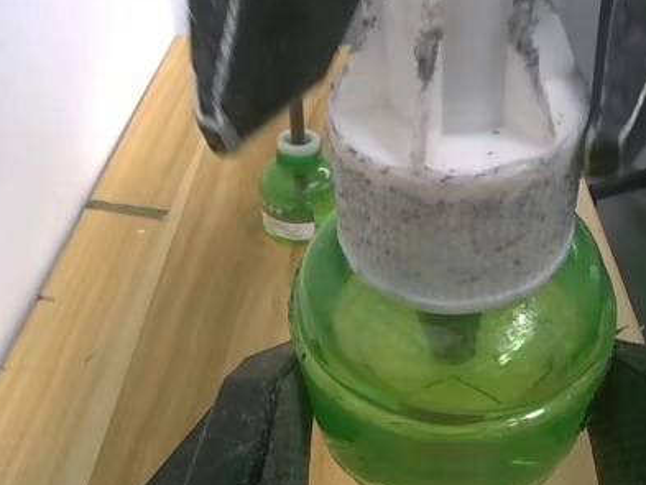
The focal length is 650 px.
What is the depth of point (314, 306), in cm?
7.9
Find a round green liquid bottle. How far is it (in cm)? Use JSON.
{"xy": [451, 411], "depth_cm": 7.3}
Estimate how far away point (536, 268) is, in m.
0.065
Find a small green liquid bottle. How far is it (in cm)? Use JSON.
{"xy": [298, 201], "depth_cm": 32.6}
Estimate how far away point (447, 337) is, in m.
0.071
